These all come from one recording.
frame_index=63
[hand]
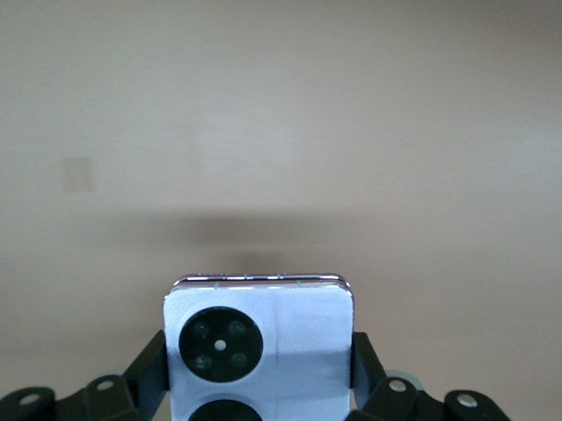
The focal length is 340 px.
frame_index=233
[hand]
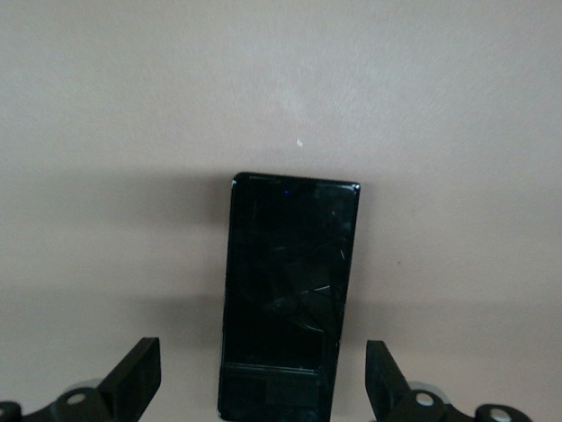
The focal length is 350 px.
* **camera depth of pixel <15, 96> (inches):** 7.6
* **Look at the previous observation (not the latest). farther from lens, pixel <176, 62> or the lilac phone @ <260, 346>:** pixel <176, 62>
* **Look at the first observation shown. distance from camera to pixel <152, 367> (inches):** 5.0
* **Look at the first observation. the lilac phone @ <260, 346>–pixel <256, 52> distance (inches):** 10.0
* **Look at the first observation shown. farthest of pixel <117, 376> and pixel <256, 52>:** pixel <256, 52>
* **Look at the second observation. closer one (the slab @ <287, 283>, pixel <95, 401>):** pixel <95, 401>
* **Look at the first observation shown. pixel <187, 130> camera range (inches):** 11.6
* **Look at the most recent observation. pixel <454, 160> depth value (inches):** 7.7
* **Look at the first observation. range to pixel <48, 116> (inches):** 10.9
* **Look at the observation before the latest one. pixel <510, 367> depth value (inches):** 14.6
